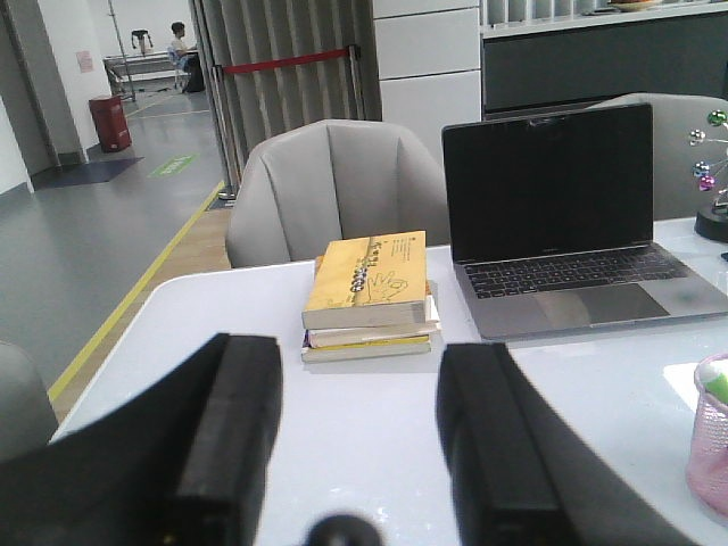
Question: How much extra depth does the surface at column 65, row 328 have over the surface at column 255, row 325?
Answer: ~171.9 cm.

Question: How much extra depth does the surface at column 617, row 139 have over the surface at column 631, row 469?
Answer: ~33.5 cm.

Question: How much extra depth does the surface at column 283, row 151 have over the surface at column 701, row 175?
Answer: ~33.9 cm.

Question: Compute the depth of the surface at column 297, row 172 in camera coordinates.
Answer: ~117.1 cm.

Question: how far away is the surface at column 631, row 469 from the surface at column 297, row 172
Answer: ~86.2 cm.

